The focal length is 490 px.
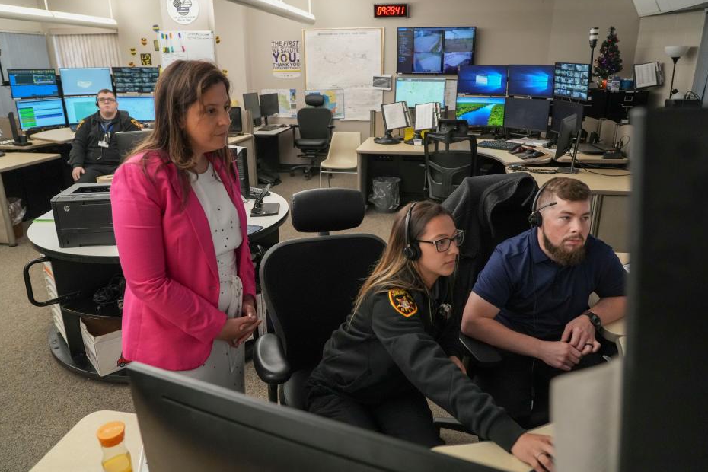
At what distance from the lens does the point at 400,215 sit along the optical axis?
155 cm

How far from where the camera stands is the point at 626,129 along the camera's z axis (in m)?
4.19

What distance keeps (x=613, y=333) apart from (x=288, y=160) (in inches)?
256

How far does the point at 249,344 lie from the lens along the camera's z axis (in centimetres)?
284

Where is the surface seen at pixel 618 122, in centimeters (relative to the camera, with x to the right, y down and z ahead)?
(228, -98, 428)

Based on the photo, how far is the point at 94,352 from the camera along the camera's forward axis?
2517mm

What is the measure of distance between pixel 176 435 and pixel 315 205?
1.26m

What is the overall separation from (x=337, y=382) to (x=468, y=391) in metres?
0.47

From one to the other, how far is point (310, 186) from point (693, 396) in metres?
6.47

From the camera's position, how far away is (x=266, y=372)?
1.48 meters

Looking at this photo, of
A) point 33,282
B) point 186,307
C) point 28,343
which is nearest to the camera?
point 186,307

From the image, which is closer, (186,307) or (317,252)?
(186,307)

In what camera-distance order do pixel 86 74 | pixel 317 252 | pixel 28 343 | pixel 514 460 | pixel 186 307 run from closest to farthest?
pixel 514 460
pixel 186 307
pixel 317 252
pixel 28 343
pixel 86 74

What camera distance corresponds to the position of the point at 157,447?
2.00 ft

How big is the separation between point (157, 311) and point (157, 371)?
0.91 m

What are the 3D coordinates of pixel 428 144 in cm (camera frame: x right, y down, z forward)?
(71, -87, 472)

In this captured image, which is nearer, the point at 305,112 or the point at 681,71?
the point at 681,71

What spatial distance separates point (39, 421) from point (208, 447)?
2.28 meters

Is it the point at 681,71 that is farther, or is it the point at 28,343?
the point at 681,71

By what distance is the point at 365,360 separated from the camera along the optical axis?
4.91ft

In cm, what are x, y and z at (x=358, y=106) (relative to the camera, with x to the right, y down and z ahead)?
(6, -190, 724)

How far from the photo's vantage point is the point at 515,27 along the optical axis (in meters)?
6.46

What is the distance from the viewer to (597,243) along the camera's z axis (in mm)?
1845
